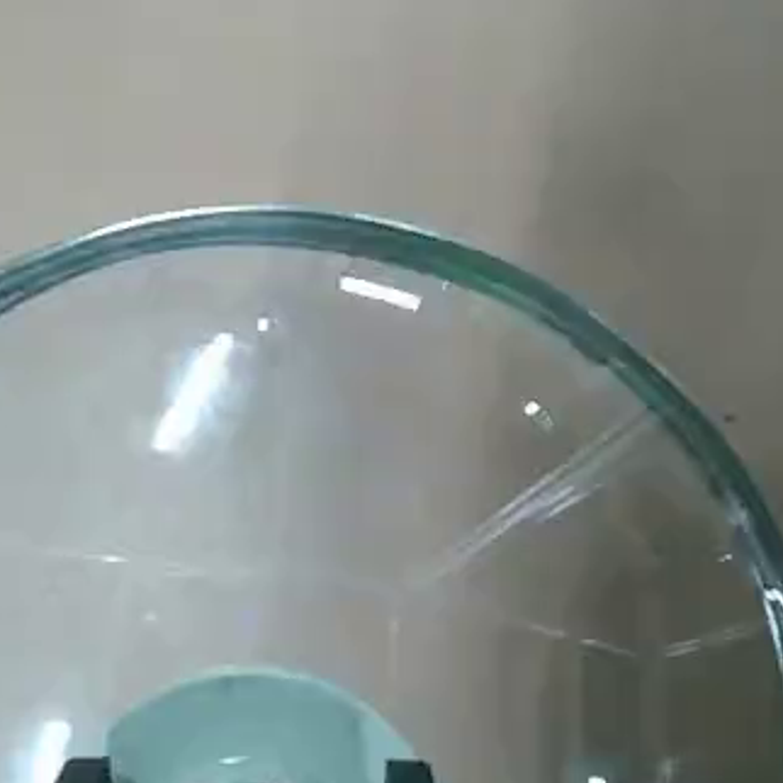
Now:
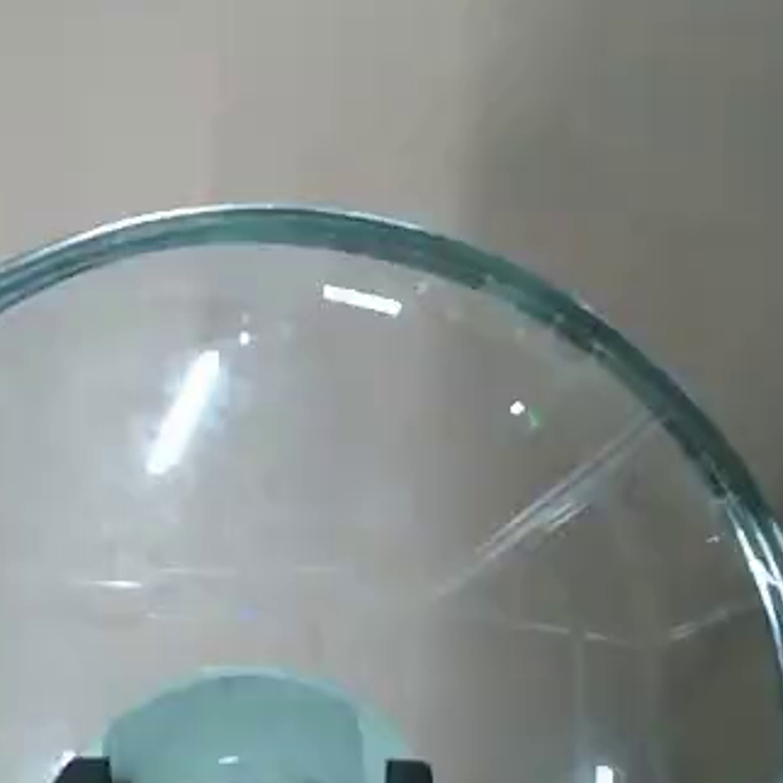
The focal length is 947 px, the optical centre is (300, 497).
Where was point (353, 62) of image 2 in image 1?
[200, 118]
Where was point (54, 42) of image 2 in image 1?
out of view
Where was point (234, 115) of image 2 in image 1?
[93, 158]
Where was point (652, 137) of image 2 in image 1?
[463, 201]
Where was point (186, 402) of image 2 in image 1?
moved
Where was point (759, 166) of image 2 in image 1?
[557, 233]
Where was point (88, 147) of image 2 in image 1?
out of view
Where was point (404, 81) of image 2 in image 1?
[245, 138]
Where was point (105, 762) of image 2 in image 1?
on the gripper
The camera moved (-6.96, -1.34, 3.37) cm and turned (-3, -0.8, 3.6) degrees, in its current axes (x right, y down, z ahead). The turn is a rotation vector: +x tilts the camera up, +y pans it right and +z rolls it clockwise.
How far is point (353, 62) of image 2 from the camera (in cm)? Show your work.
In image 1: (200, 118)
Lens distortion: small
With the camera's turn undone = (200, 118) rotated by (3, 0.8, -3.6) degrees = (186, 67)
Parallax in x = 186 - 353 = -167 px
Pixels from centre = 186 - 300 = -114 px
Depth = (focal length · move right - pixels from centre · move ahead) / parallax = (947 · (-6.96) - (-114) · 3.37) / (-167) = (-6591.12 - (-384.18)) / (-167) = -6206.94 / (-167) = 37.2 cm
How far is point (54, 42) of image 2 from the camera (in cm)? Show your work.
In image 1: out of view, so can't triangulate
Estimated depth ≈ 37.8 cm
